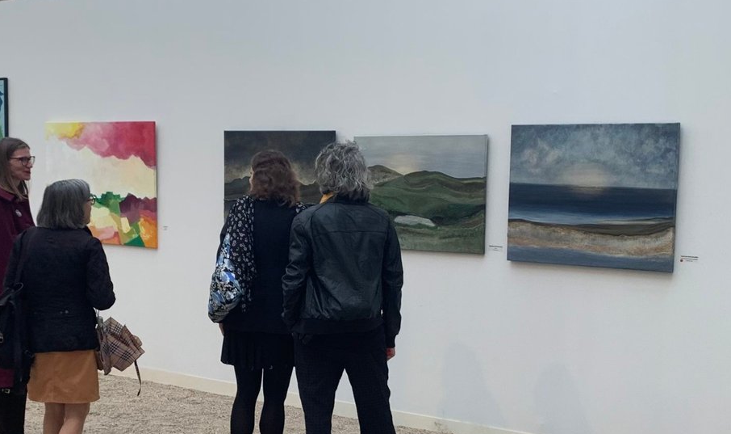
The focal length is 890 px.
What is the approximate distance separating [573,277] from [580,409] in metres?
0.76

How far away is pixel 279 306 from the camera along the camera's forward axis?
4.20 metres

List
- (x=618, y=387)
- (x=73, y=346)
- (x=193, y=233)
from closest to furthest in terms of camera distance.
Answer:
(x=73, y=346) → (x=618, y=387) → (x=193, y=233)

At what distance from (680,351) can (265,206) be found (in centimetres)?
245

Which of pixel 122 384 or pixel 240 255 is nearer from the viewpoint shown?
pixel 240 255

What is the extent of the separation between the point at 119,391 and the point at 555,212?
3452mm

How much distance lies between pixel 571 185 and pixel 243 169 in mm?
2315

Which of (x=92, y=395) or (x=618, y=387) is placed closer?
(x=92, y=395)

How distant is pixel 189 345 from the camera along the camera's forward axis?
668 centimetres

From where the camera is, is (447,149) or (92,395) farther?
(447,149)

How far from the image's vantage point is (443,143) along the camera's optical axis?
5587 millimetres

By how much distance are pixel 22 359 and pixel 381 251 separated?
1691 mm

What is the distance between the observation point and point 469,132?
555 cm

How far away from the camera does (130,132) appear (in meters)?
6.78

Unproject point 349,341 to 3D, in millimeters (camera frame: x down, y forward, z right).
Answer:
(562, 4042, -75)

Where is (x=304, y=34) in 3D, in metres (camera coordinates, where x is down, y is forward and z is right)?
(-1.25, 6.06, -0.42)

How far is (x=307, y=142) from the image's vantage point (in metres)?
6.04

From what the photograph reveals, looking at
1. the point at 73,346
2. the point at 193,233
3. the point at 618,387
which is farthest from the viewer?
the point at 193,233

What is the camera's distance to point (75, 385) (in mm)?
3925

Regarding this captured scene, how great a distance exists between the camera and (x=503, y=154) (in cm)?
545

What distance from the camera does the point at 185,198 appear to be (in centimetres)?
661

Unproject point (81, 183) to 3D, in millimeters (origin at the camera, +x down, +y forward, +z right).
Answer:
(-157, 3994, -1316)

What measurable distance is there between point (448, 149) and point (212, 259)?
202cm
